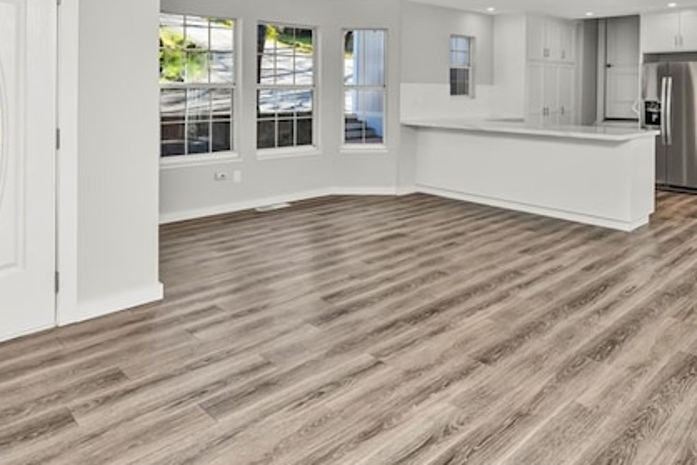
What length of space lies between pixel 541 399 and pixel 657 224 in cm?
431

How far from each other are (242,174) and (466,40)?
152 inches

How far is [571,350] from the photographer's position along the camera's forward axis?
3.21 meters

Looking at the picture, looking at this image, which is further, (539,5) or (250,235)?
(539,5)

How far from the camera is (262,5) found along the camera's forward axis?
694 centimetres

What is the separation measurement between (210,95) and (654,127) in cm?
572

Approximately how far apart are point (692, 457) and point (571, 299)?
181 cm

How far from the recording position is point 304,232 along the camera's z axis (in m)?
5.97

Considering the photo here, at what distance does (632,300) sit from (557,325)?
75 centimetres

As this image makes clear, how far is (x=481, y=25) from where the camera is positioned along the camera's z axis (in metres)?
8.83

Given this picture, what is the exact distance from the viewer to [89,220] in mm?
3664

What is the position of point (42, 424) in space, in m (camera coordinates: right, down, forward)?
(-1.19, 0.74, 2.55)

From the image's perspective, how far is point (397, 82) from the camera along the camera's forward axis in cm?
783

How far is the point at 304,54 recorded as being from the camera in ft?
24.8

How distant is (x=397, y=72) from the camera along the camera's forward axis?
780 cm

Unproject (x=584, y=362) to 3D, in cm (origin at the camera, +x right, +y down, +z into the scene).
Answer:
(114, 63, 306)

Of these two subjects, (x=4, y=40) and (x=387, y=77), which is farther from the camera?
(x=387, y=77)

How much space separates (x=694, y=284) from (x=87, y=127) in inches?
158

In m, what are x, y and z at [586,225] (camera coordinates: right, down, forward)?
(2.36, -0.07, 6.25)

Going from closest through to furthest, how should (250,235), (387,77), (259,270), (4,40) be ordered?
(4,40), (259,270), (250,235), (387,77)

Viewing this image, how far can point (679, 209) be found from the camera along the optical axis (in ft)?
23.2

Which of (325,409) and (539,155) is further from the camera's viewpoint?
(539,155)

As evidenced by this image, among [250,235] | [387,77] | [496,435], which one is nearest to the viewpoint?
[496,435]
